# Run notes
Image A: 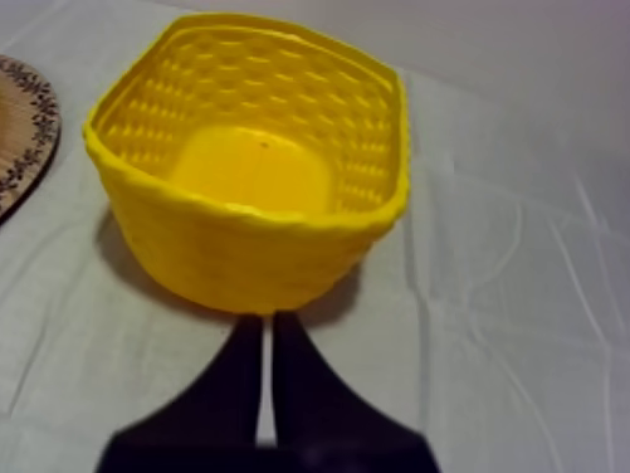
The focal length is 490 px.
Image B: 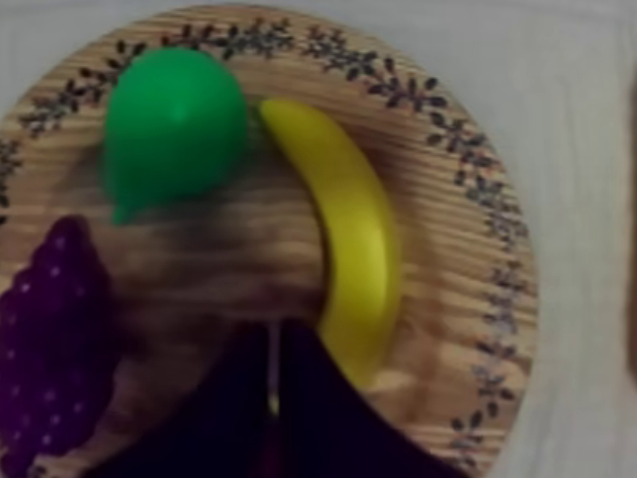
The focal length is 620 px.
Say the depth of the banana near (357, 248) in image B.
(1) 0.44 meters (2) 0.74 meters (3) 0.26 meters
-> 3
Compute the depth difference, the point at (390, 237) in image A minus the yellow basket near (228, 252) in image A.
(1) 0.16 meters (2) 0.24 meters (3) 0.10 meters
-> 1
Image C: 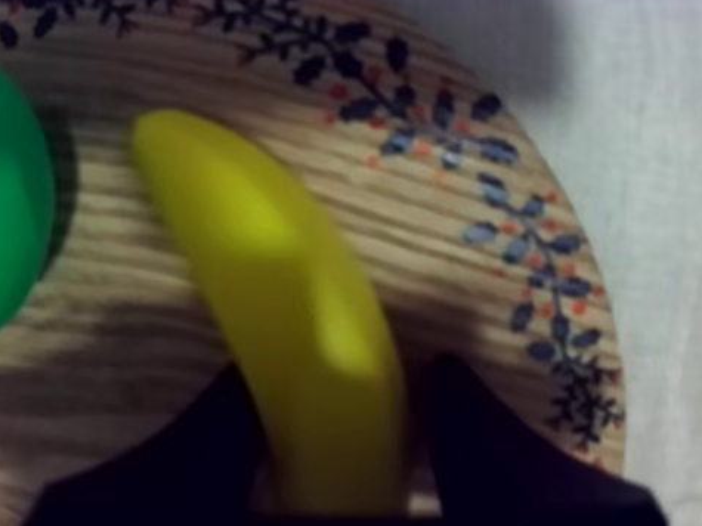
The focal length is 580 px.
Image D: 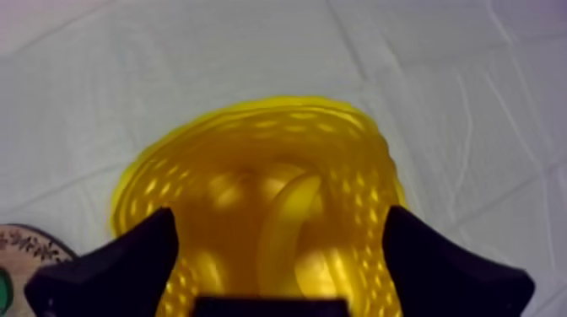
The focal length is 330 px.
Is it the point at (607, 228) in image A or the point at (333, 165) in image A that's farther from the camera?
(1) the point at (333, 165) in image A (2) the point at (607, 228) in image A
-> 2
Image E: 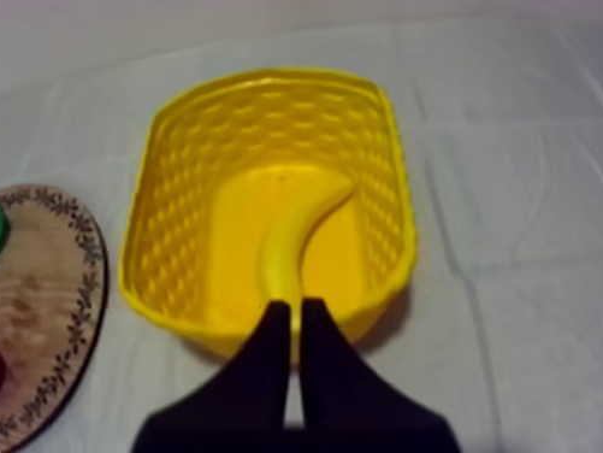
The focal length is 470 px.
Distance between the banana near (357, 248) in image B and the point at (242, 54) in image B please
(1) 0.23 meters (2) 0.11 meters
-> 2
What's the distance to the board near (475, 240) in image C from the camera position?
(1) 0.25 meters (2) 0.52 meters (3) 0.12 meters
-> 3
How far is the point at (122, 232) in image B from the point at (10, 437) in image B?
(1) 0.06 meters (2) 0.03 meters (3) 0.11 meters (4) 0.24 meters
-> 3
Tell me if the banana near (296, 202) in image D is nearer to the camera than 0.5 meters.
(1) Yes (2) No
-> 1
